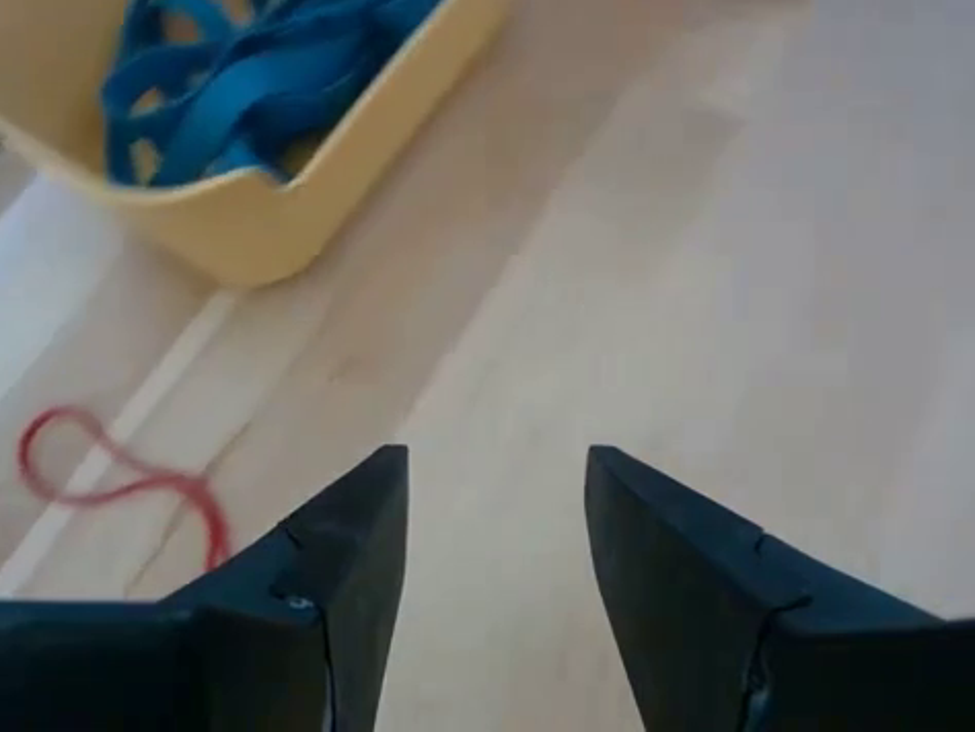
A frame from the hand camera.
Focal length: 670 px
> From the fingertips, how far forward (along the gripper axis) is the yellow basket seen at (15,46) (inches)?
6.5 in along the approach axis.
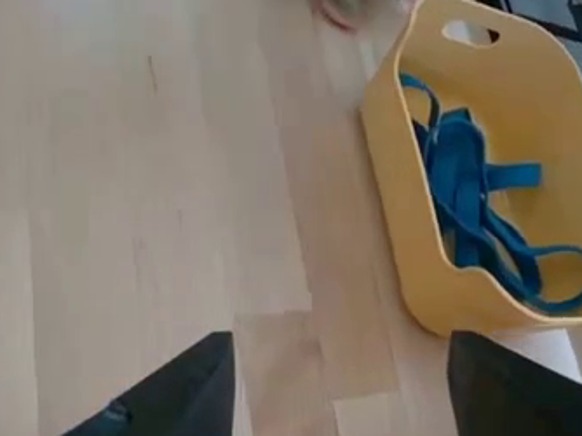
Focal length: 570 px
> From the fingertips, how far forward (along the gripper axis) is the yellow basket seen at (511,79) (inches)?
12.8 in along the approach axis.
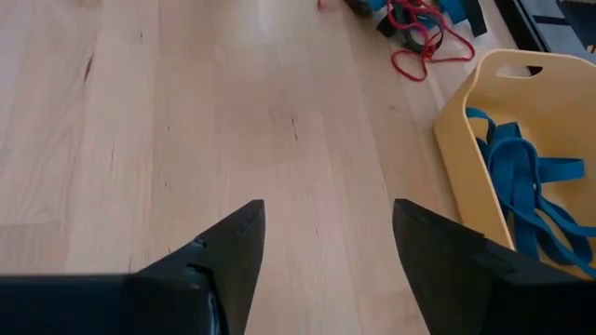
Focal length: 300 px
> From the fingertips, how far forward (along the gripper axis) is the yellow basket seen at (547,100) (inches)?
7.9 in along the approach axis.
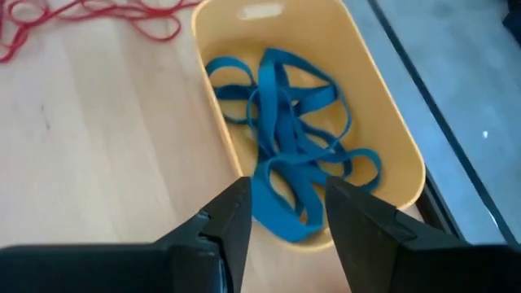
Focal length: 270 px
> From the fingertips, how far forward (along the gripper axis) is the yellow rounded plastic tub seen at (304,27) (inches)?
7.5 in along the approach axis.
